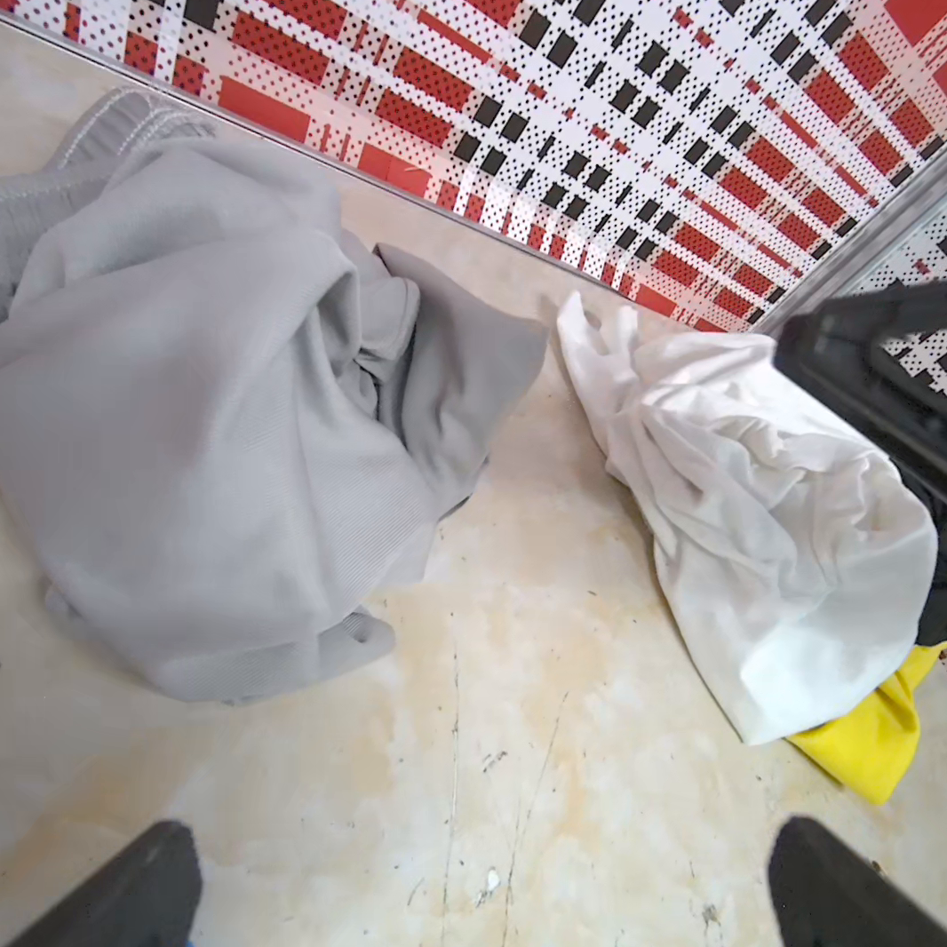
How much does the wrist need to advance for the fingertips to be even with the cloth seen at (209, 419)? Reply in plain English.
In the gripper's forward direction, the gap from the tips to the cloth seen at (209, 419) measures 3.8 inches.
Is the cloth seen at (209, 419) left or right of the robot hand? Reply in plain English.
Horizontally, the cloth seen at (209, 419) is offset from the gripper to the left.
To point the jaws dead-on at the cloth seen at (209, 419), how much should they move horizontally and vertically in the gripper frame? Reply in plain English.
Aligning the claw with the cloth seen at (209, 419) in the end effector's frame takes 2.9 inches to the left and 1.4 inches up.
